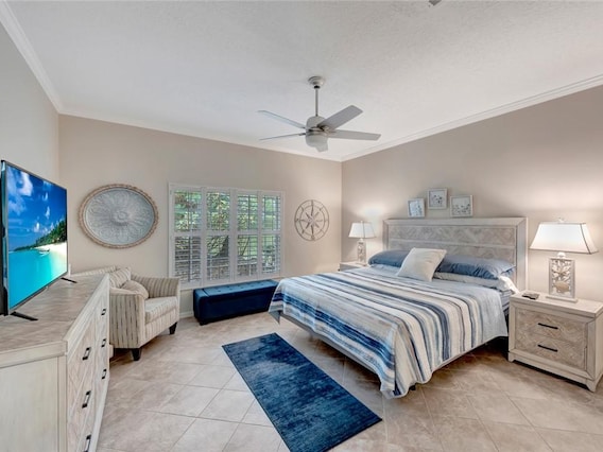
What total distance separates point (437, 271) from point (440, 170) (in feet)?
4.99

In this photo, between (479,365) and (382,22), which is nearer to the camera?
(382,22)

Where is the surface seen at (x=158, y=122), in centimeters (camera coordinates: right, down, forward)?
(-195, -142, 394)

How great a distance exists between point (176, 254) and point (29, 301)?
2557 mm

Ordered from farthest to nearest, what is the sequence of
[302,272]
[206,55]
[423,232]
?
[302,272] → [423,232] → [206,55]

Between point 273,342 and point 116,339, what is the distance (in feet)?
5.27

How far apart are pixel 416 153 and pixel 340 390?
3.54m

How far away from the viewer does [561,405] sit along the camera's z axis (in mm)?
2058

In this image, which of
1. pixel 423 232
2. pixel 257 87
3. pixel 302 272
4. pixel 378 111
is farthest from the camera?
pixel 302 272

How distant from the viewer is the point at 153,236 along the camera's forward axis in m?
4.03

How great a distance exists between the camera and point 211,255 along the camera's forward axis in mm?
4440

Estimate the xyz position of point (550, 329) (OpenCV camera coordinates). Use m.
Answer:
(2.29, 0.95, 2.45)

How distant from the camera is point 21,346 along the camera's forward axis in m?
1.06

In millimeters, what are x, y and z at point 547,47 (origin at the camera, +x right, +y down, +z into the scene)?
(1945, -1411, 2109)

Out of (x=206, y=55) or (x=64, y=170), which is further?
(x=64, y=170)

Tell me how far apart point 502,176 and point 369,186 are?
2.21 metres

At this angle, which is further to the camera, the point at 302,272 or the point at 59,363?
the point at 302,272

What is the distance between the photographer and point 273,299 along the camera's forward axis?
11.3ft

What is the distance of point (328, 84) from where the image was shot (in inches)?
108

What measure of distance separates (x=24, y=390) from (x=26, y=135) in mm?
2225

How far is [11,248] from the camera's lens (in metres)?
1.29

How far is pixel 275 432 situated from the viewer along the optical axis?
1.91 meters

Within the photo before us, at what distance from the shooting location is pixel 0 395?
1007 millimetres
